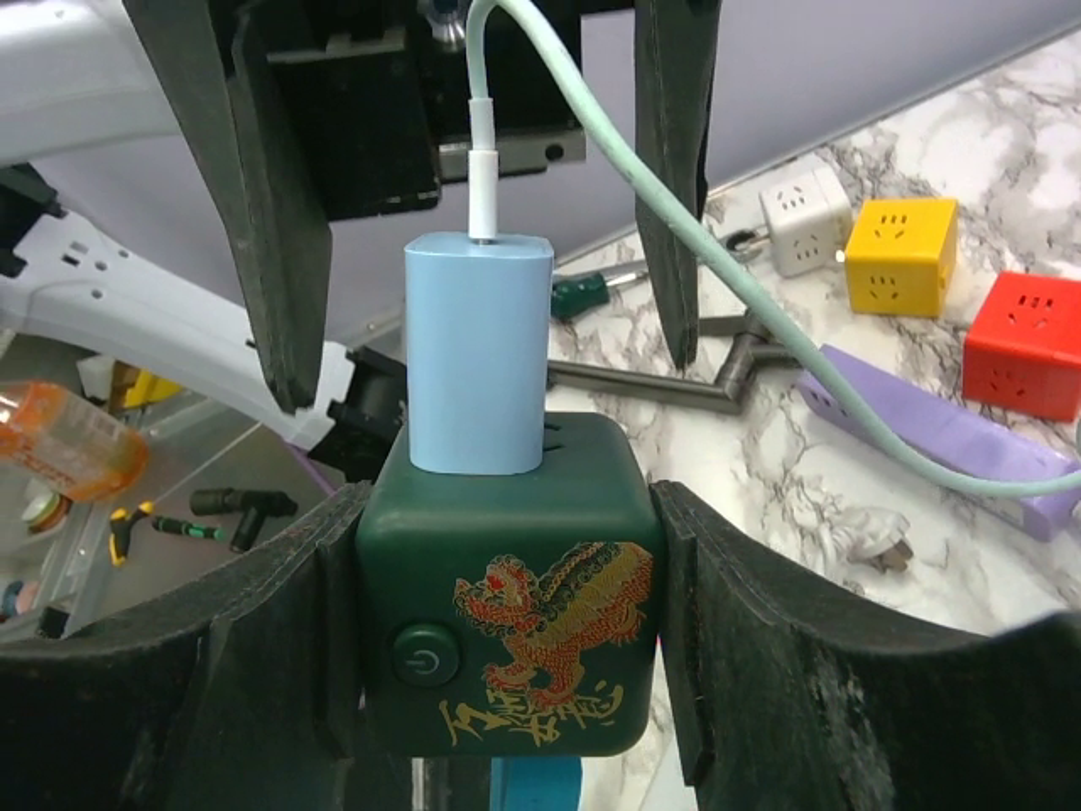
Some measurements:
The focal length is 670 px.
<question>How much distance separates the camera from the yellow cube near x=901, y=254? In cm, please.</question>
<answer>43.1cm</answer>
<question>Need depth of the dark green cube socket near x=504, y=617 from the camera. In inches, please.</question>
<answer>4.6in</answer>
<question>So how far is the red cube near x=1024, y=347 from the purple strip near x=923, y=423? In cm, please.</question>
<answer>6.7cm</answer>
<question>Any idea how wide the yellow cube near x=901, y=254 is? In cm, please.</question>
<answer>7.7cm</answer>
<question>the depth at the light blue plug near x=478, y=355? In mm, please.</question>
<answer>119mm</answer>
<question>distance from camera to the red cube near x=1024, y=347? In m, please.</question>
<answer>0.359m</answer>
